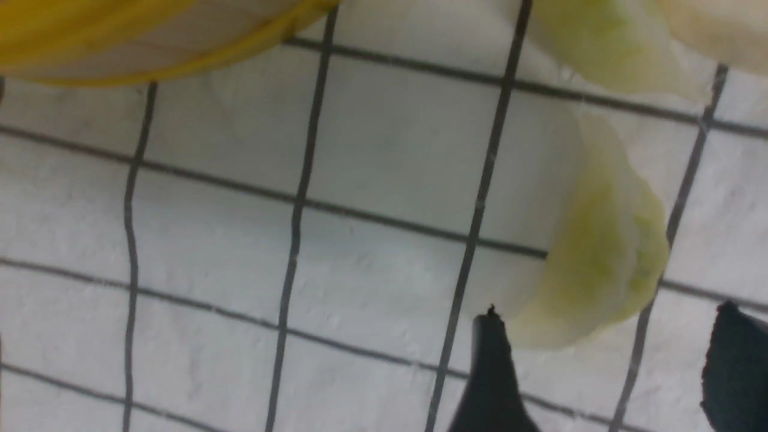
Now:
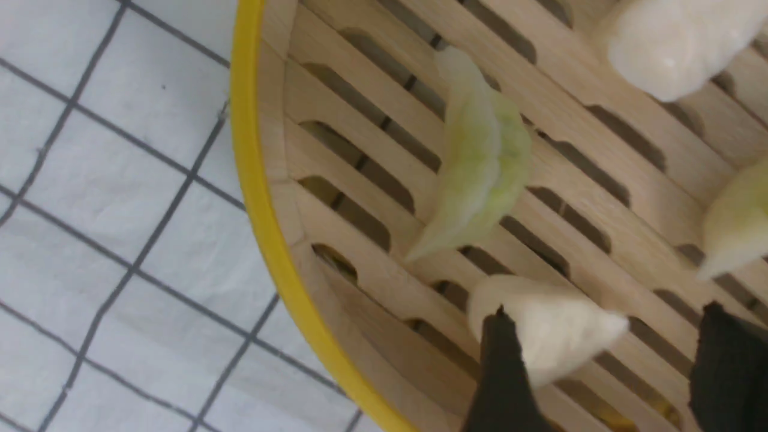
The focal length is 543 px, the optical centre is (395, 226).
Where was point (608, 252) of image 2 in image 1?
out of view
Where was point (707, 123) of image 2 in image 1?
out of view
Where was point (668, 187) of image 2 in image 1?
out of view
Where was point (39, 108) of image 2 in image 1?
out of view
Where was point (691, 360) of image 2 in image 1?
out of view
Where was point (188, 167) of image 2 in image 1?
out of view
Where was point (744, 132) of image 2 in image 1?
out of view
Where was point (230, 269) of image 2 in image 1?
out of view
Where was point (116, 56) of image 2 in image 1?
out of view
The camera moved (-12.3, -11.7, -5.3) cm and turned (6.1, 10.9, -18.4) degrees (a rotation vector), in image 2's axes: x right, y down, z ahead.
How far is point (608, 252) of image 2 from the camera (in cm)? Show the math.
Same point in image 1: out of view, so can't triangulate
Depth by eye ≈ 16.4 cm
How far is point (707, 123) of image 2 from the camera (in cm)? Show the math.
Same point in image 1: out of view, so can't triangulate
Depth by eye ≈ 15.9 cm
